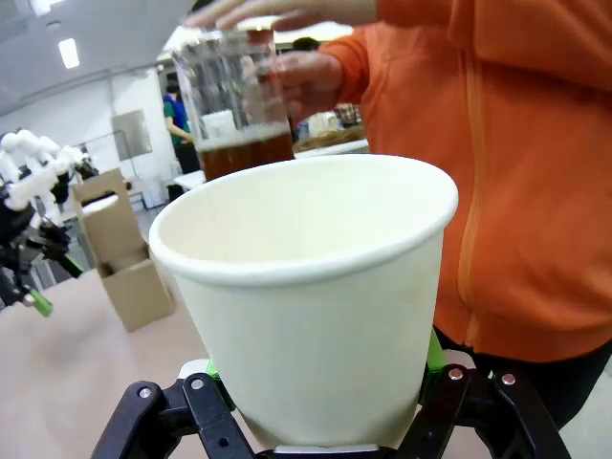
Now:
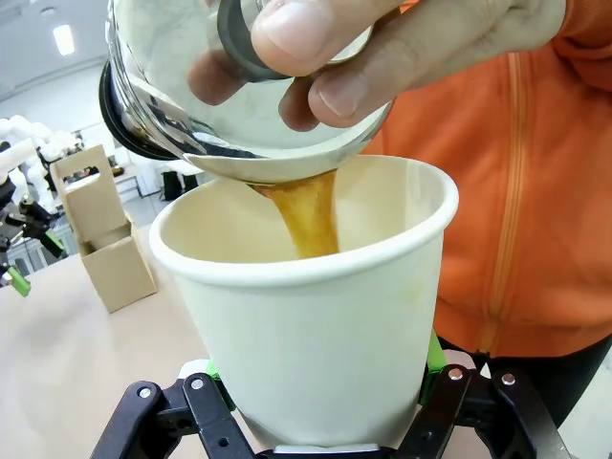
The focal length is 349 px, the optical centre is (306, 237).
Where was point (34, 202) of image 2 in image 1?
[53, 224]
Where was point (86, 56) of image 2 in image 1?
[91, 69]
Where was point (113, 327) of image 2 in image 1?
[132, 345]
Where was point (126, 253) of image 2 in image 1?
[145, 275]
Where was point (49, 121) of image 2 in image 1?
[54, 134]
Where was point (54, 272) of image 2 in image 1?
[71, 292]
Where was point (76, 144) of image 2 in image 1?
[83, 159]
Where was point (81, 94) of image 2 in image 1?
[86, 107]
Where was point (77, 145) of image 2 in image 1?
[85, 160]
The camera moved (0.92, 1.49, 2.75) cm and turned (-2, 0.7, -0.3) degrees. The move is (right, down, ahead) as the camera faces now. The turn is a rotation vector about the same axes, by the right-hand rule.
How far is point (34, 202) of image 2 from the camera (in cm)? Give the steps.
In image 1: (53, 224)
Lens distortion: too large to triangulate
Estimated depth ~ 39.4 cm
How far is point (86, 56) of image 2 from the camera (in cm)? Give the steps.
In image 1: (91, 69)
Lens distortion: too large to triangulate
Estimated depth ~ 428.2 cm
